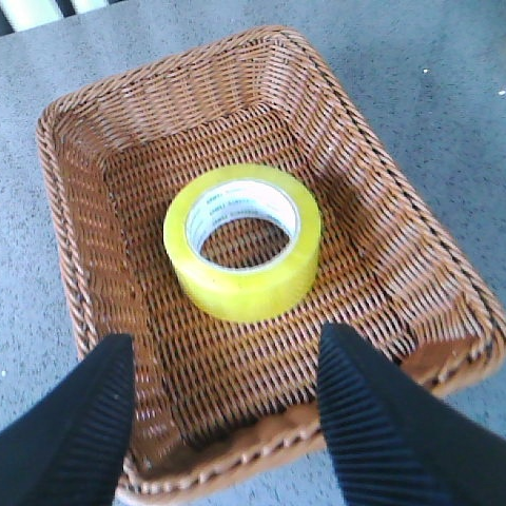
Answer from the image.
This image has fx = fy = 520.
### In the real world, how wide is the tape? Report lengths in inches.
approx. 4.2 inches

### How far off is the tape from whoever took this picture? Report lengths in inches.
approx. 15.4 inches

